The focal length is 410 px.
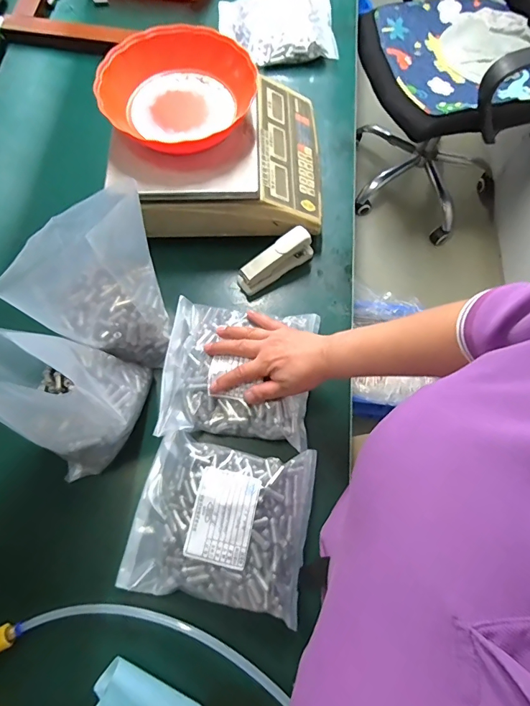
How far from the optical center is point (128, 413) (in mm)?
477

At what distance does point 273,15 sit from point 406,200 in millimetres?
940

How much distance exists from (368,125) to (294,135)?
114.7cm

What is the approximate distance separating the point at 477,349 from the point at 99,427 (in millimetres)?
375

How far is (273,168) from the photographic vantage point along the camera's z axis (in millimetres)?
601

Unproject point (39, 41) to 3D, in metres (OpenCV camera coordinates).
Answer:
(-0.432, -0.595, 0.786)

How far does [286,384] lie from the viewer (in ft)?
1.595

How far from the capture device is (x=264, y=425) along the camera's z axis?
513 mm

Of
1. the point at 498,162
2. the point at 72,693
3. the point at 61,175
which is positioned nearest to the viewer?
the point at 72,693

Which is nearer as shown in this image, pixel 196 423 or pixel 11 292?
pixel 11 292

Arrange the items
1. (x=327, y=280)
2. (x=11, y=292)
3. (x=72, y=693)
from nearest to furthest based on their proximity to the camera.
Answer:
(x=11, y=292) < (x=72, y=693) < (x=327, y=280)

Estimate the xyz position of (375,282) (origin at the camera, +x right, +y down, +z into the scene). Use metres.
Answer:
(0.422, -0.269, 1.565)

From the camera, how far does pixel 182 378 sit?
54.8cm

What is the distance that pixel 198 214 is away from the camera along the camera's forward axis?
1.906ft

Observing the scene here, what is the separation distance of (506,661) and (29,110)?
0.977m

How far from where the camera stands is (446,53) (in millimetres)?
1224

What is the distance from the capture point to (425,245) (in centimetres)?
154.6

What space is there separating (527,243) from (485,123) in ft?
2.855

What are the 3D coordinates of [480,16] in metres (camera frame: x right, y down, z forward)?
(0.652, -1.019, 1.243)

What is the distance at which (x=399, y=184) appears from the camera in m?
1.533

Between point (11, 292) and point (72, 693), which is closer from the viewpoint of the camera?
point (11, 292)

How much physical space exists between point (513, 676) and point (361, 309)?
3.539ft

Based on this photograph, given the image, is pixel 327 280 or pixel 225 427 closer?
pixel 225 427
